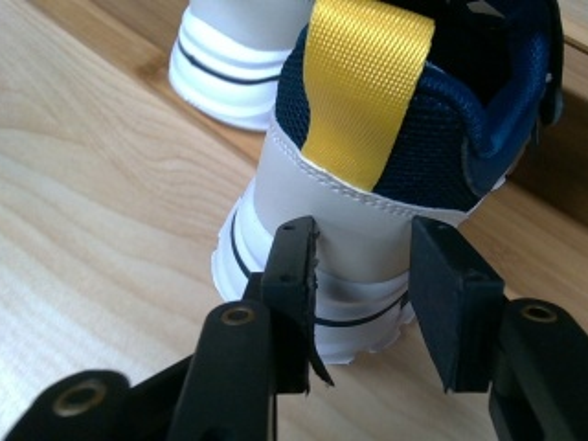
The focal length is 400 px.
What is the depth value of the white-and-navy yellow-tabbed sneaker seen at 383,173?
8.8 cm

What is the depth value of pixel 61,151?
21.0 cm

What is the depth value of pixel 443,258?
7.5 cm

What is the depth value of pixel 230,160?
20.8 cm

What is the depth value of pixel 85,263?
18.2 cm

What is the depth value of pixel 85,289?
17.7 cm

